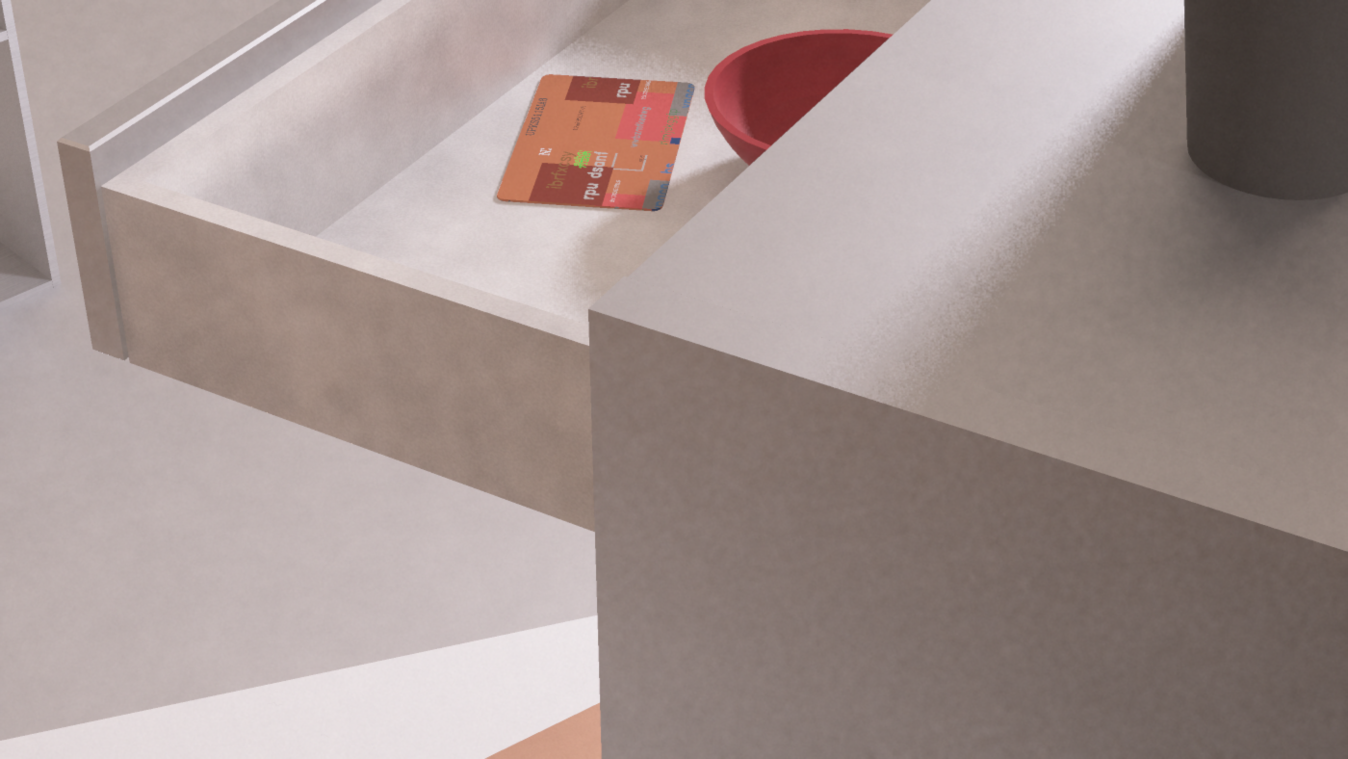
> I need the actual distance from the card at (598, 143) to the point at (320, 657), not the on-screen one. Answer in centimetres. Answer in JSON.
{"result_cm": 148.8}
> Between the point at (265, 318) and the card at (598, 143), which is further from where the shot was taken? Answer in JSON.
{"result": "card at (598, 143)"}
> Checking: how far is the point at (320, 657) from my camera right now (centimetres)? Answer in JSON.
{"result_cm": 222.1}
